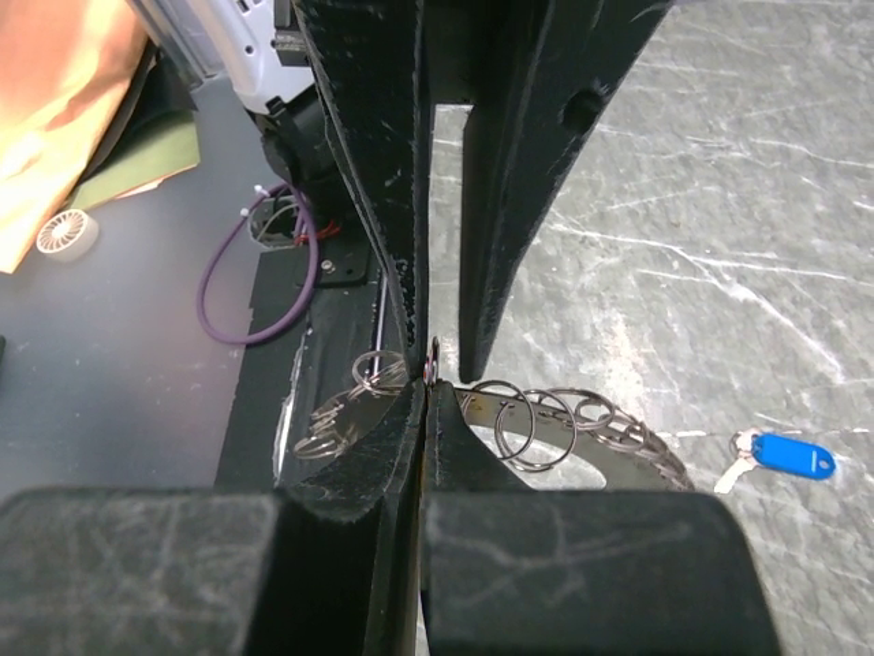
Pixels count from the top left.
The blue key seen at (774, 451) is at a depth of 35.3cm.
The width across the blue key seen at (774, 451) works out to 2.3cm.
